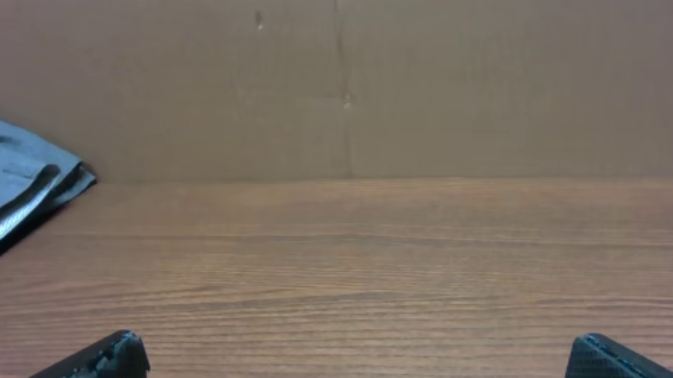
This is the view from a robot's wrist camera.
<question>The spot at pixel 233,286 is how far from the camera?
A. 67.4 centimetres
B. 157.6 centimetres
C. 44.1 centimetres
D. 103.1 centimetres</question>
<answer>C</answer>
<question>In the actual world, the spot at pixel 409,244 is how far from the spot at pixel 326,122?
A. 44.9 centimetres
B. 22.2 centimetres
C. 31.6 centimetres</question>
<answer>B</answer>
<question>the depth at the spot at pixel 6,370?
A. 10.3 centimetres
B. 5.5 centimetres
C. 36.8 centimetres
D. 19.5 centimetres</question>
<answer>C</answer>
<question>So how far away from us is the spot at pixel 111,25 in this picture?
A. 29.6 centimetres
B. 60.4 centimetres</question>
<answer>B</answer>
<question>Can you tell how far the spot at pixel 451,269 is from the camera?
A. 10.3 centimetres
B. 5.0 centimetres
C. 21.0 centimetres
D. 43.1 centimetres</question>
<answer>D</answer>
<question>the spot at pixel 409,244 further than 30 centimetres from cam
A. No
B. Yes</question>
<answer>B</answer>
<question>What's the range from the camera to the spot at pixel 326,122?
A. 19.0 centimetres
B. 28.1 centimetres
C. 41.5 centimetres
D. 61.4 centimetres</question>
<answer>D</answer>
